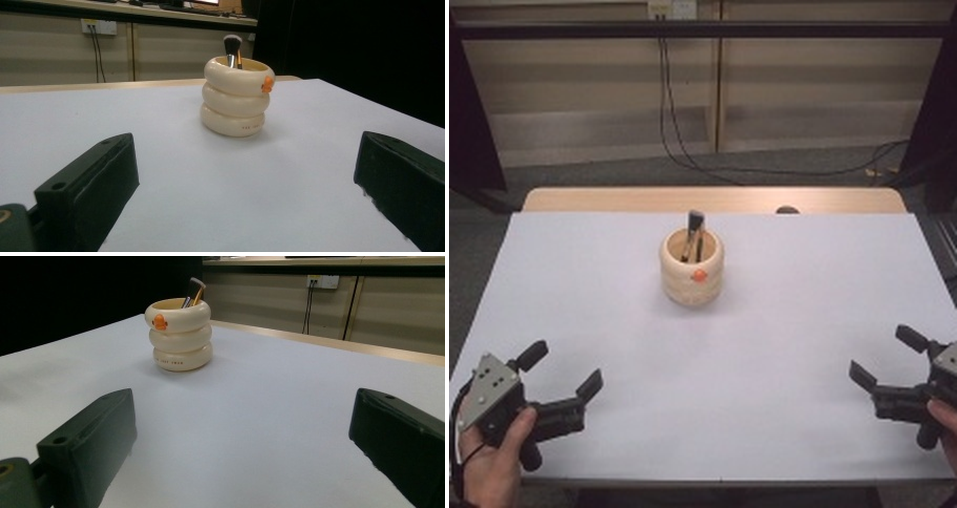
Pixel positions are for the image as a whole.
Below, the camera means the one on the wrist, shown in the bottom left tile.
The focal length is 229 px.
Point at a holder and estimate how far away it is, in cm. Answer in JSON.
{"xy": [180, 334], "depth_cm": 33.6}
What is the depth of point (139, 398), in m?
0.312
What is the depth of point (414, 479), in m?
0.066
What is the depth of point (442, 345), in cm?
117.5
